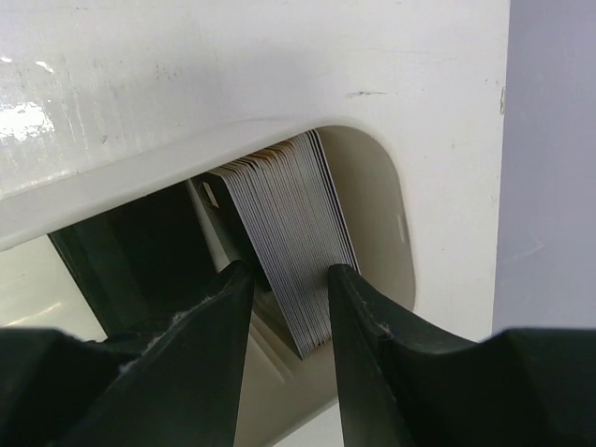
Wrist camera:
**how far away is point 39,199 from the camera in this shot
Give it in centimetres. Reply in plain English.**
It's roughly 13.1 cm from the lens.

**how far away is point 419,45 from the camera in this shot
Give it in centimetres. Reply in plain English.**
It's roughly 21.7 cm from the lens.

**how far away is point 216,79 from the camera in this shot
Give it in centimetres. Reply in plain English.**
It's roughly 16.6 cm from the lens.

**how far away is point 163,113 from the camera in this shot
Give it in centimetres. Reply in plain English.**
It's roughly 15.8 cm from the lens.

